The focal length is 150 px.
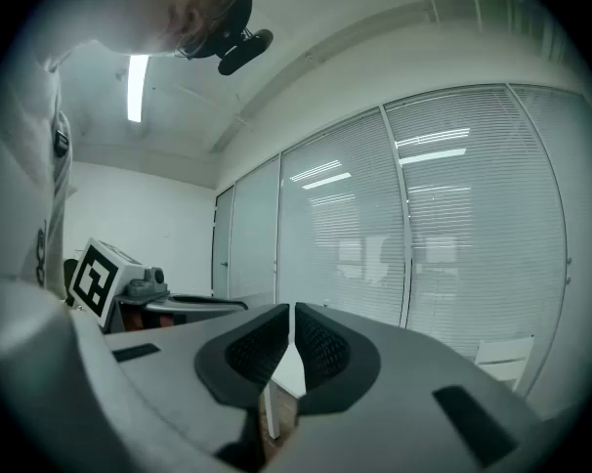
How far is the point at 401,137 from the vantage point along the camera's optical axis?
740mm

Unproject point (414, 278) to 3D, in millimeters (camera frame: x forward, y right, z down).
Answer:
(678, 661, 235)

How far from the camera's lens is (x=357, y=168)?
0.961 meters

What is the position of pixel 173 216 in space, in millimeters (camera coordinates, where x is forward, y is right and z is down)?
(2297, -2299, -367)

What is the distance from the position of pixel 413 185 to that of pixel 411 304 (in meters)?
0.692

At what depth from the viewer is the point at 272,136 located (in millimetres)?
1688

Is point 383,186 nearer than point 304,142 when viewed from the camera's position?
Yes

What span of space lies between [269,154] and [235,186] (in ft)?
2.916

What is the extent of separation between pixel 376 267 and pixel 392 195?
454mm

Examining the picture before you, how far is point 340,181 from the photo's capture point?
1044 millimetres

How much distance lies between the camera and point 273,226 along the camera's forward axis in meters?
1.518

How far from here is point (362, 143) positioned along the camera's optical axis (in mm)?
929

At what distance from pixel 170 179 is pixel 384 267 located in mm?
3530

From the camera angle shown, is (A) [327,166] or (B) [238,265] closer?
(A) [327,166]

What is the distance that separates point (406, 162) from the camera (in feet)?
2.398

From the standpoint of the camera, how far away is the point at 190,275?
248.0 centimetres

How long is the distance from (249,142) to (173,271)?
2.653 meters

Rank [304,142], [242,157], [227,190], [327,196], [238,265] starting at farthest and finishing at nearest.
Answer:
[227,190]
[242,157]
[238,265]
[304,142]
[327,196]

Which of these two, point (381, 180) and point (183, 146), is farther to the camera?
point (183, 146)

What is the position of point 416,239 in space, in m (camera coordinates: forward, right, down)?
(0.690, 0.675, 0.022)

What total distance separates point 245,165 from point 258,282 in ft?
5.598

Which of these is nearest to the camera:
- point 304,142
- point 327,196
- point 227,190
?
point 327,196

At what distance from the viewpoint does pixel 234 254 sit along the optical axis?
6.730 feet
